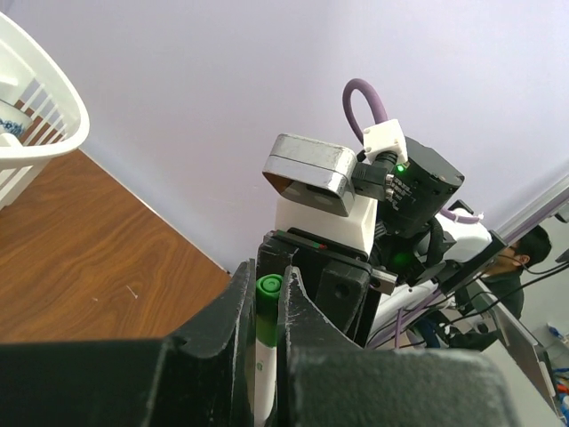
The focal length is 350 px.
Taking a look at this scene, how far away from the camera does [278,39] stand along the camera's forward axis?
65.0 centimetres

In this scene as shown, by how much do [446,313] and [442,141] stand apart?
45.9cm

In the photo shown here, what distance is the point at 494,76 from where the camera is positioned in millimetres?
643

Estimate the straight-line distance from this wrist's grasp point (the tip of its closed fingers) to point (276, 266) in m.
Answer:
0.042

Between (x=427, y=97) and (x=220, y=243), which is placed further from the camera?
(x=220, y=243)

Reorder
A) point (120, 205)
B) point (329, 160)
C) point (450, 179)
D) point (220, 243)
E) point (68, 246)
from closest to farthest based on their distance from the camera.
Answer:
point (329, 160)
point (450, 179)
point (68, 246)
point (120, 205)
point (220, 243)

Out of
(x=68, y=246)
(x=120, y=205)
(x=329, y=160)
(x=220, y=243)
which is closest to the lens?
(x=329, y=160)

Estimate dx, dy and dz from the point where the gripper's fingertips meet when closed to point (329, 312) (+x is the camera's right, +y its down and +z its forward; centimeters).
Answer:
(2.9, 2.6, 3.4)

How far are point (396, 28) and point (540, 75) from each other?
28.4 centimetres

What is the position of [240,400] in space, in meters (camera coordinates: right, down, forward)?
(-0.013, 0.047, 0.088)

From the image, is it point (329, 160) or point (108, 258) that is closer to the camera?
point (329, 160)

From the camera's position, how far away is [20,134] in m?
0.440

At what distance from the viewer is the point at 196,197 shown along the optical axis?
2.540 feet

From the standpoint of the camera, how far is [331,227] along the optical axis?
19.6 centimetres

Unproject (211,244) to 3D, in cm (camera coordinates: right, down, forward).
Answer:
(-18.2, 6.4, 80.0)

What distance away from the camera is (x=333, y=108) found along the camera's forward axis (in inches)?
27.00

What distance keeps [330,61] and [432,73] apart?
0.194 metres

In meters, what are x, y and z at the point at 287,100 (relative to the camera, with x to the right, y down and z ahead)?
(-0.005, -0.229, 0.688)

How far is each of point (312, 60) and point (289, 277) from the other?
624 millimetres

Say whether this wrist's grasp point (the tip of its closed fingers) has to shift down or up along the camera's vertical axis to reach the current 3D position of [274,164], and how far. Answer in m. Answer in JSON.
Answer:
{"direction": "up", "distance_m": 0.050}

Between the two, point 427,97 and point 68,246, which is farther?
point 427,97

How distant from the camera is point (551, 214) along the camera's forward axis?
2.314 feet

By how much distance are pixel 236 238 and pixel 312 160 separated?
0.655m

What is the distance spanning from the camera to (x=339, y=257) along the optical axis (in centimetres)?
18.6

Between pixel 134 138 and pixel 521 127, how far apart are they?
0.788m

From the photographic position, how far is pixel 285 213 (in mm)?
209

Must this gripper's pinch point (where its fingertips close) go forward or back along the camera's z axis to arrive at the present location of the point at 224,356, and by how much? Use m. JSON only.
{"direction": "back", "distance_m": 0.084}
